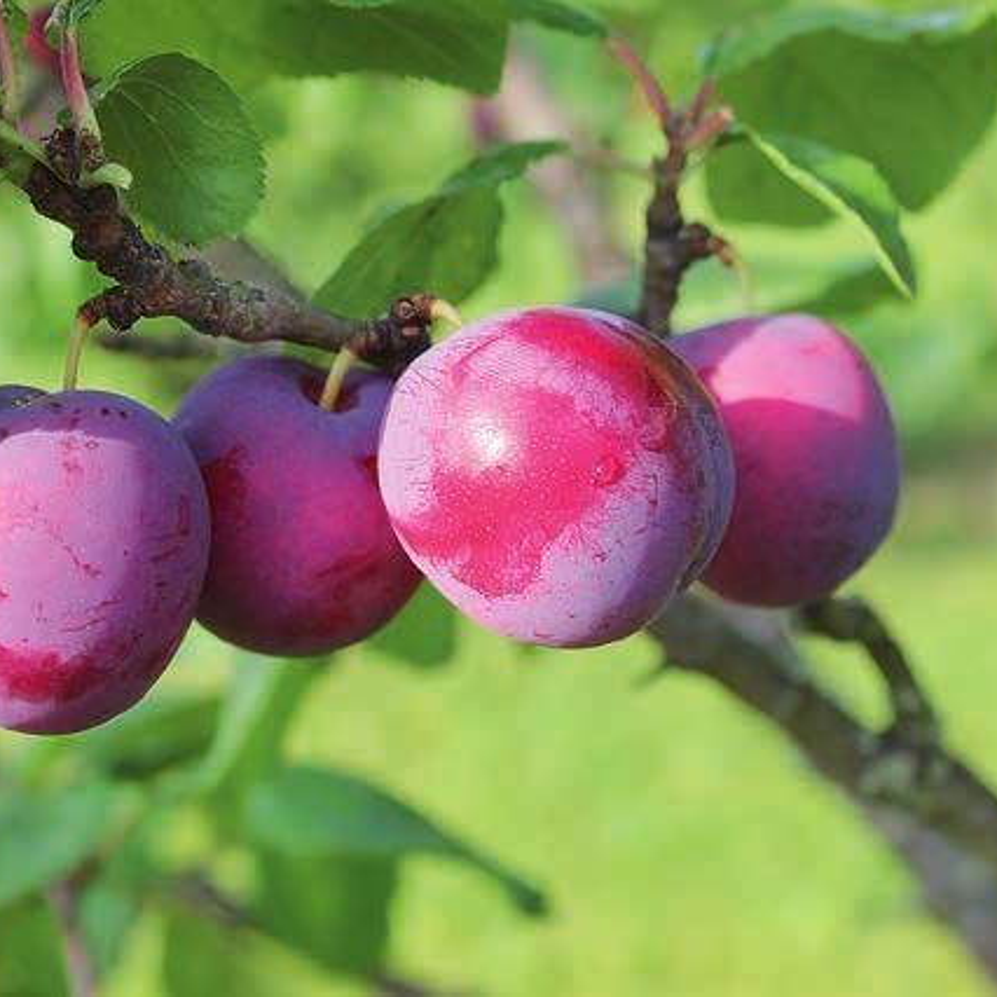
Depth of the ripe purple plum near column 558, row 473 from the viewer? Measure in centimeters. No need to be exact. 40cm
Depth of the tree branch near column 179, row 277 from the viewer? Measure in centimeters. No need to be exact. 41cm
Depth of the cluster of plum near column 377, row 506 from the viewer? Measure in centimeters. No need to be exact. 43cm
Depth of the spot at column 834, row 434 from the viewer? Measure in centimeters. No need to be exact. 47cm
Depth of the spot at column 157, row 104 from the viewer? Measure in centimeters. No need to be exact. 42cm
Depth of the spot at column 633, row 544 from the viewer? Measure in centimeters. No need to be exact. 40cm
